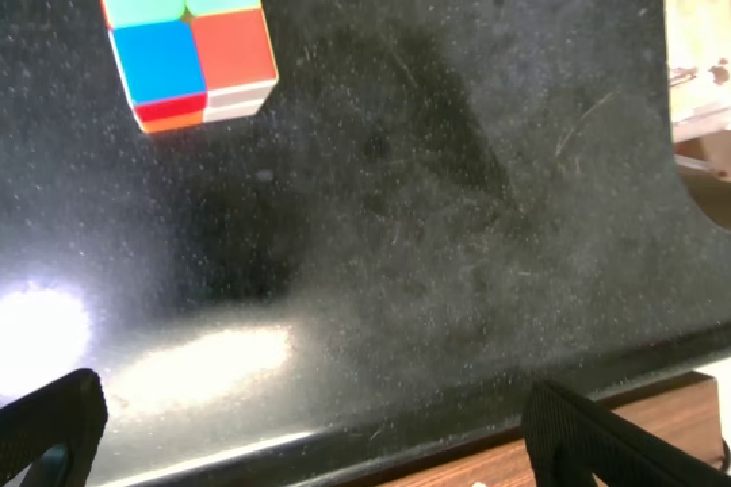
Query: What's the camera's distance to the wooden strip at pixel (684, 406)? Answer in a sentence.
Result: From the viewpoint of this photo, the wooden strip at pixel (684, 406) is 25.4 cm away.
